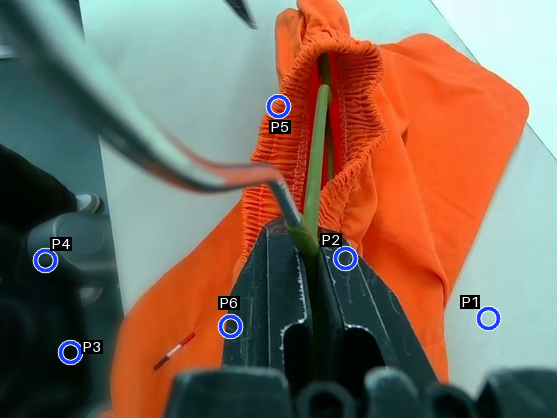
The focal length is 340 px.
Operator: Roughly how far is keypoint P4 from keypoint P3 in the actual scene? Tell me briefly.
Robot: 11.1 centimetres
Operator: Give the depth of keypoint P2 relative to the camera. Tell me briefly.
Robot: Around 7.1 centimetres.
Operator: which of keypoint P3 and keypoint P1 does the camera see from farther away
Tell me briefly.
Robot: My answer is keypoint P3.
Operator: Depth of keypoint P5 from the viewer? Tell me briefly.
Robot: Keypoint P5 sits about 13.0 centimetres away.
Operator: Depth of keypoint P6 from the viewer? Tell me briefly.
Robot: Approximately 6.0 centimetres.
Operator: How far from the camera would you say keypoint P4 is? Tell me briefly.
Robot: Estimated at 40.3 centimetres.
